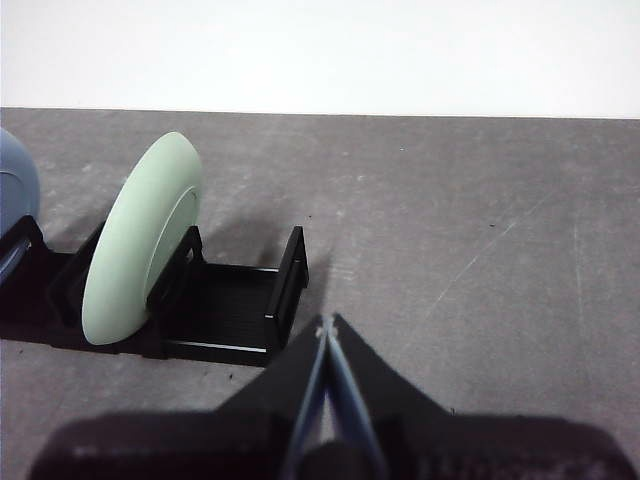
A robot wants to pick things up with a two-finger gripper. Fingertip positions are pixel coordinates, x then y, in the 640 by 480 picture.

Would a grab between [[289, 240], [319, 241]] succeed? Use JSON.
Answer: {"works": false, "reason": "slips"}

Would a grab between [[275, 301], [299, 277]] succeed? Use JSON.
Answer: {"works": false, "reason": "too_narrow"}

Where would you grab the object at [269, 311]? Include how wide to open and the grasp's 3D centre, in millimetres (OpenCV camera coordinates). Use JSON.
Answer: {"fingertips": [[271, 287], [304, 290]], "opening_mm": 32, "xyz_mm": [-37, 47, 423]}

